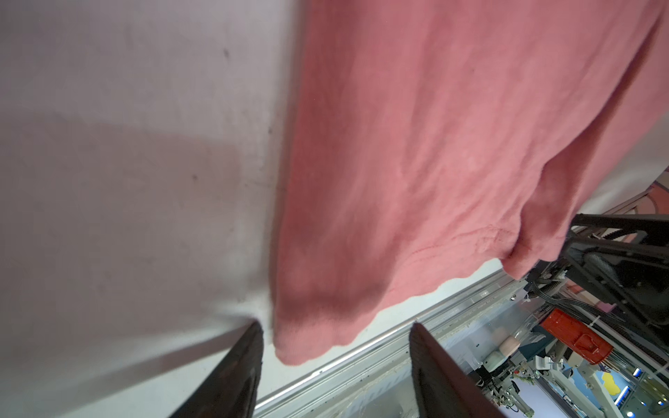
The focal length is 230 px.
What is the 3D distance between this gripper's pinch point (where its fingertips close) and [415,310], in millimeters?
103

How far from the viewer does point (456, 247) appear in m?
0.12

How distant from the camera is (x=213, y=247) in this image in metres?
0.07

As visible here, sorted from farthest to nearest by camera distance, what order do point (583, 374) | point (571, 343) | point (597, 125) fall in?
point (583, 374)
point (571, 343)
point (597, 125)

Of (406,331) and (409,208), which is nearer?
(409,208)

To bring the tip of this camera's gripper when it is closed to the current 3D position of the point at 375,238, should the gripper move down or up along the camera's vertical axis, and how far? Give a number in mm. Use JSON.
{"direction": "up", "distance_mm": 40}

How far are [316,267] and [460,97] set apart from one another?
0.06 metres

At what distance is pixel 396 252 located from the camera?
0.09 metres

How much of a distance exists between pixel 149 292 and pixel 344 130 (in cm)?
6.6

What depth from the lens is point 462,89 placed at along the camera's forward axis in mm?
61

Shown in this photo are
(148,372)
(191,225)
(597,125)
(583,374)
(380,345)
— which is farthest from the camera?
(583,374)

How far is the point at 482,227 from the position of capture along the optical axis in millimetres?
125

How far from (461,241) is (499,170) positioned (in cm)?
4.4

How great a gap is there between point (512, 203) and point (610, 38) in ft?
0.22

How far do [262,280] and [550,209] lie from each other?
0.504 ft

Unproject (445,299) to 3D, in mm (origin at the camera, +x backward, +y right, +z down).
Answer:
(-195, 91, 74)

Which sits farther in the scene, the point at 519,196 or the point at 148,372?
the point at 519,196

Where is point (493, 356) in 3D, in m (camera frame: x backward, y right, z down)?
(-0.621, 0.419, 0.376)

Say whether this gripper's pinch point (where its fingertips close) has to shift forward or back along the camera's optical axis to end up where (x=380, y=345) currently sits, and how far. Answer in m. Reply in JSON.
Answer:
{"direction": "forward", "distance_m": 0.082}

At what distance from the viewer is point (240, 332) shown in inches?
3.61

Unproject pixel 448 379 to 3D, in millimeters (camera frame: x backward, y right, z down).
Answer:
(-66, 32, 46)

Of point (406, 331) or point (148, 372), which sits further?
point (406, 331)

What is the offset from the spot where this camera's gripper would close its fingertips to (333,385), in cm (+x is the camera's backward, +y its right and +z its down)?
(-8.1, -0.1, 7.5)

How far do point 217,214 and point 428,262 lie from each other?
0.10m

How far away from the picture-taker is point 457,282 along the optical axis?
0.19 meters

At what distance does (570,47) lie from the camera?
72 millimetres

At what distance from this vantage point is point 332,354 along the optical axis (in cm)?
14.6
